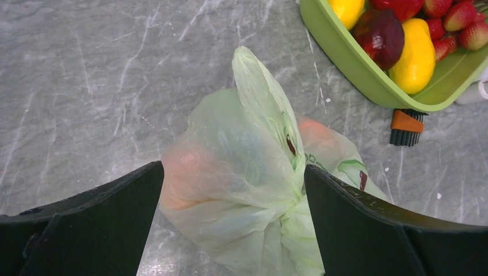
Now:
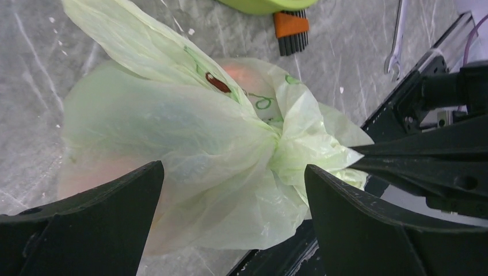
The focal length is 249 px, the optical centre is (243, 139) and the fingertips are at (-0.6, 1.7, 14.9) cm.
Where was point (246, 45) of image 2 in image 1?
[364, 124]
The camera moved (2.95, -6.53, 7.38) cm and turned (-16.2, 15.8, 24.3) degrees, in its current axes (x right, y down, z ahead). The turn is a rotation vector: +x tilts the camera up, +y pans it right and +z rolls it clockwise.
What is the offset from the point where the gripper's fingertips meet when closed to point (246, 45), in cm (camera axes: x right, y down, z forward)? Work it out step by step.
Same point in image 1: (364, 124)
Lens distortion: small
With the camera's turn undone = (364, 124) rotated by (16.2, -15.8, -24.3) degrees = (264, 21)
Parallax in y = 21 − 45 = -24 px
Pixels from centre = 21 − 139 = -118 px
Depth = (focal length × move down − pixels from centre × move ahead) / parallax = (249 × (-6.53) − (-118) × 7.38) / (-24) = (-1625.97 − (-870.84)) / (-24) = -755.13 / (-24) = 31.5 cm
Right of the camera = (x − centre x) × depth / focal length = (246 − 243) × 31.5 / 249 = 0.4 cm
Down from the camera = (y − centre y) × depth / focal length = (45 − 139) × 31.5 / 249 = -11.9 cm
From the fingertips = (right, down, depth) − fingertips = (0.4, -11.9, 31.5) − (-0.6, 1.7, 14.9) = (1.0, -13.6, 16.6) cm
If I closed now, would that point be between the fingertips? no
